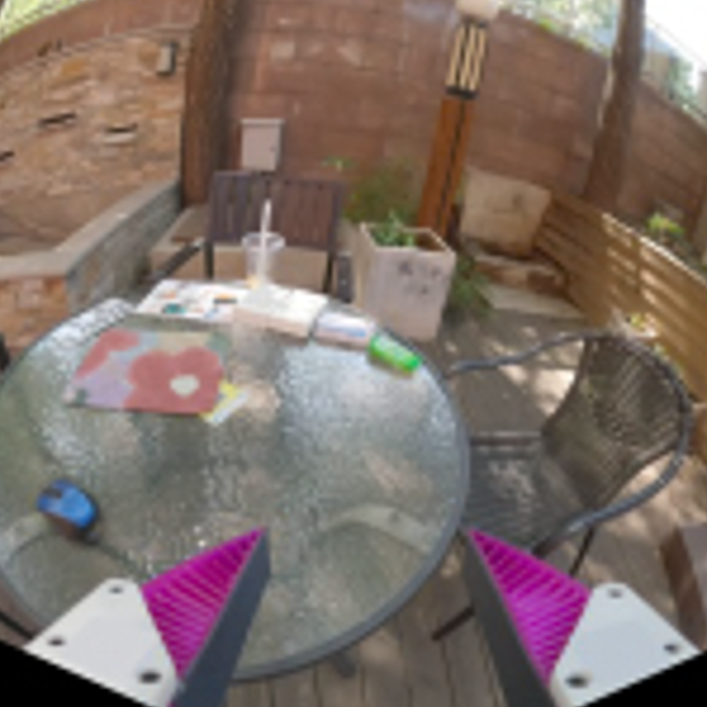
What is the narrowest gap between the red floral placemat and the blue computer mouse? 0.173 meters.
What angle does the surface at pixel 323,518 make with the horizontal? 0°.
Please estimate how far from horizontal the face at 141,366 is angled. 1°.
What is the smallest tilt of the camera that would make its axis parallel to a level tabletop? 34°.
